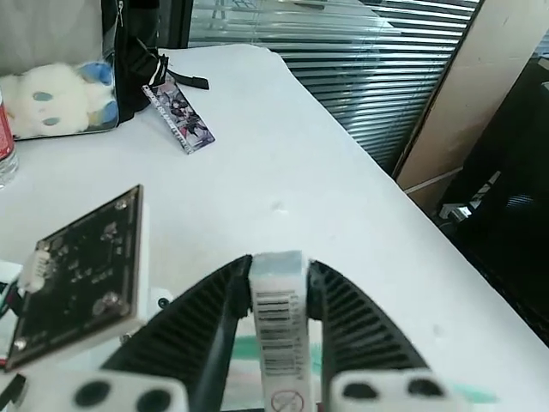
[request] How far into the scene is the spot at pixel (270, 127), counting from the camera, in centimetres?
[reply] 58.0cm
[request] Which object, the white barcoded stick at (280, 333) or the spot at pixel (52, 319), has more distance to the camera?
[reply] the white barcoded stick at (280, 333)
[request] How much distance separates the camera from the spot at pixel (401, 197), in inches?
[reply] 22.2in
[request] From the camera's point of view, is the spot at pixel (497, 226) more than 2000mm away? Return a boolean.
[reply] false
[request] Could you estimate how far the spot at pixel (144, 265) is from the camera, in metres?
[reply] 0.104m
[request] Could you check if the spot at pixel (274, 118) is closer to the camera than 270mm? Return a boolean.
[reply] false
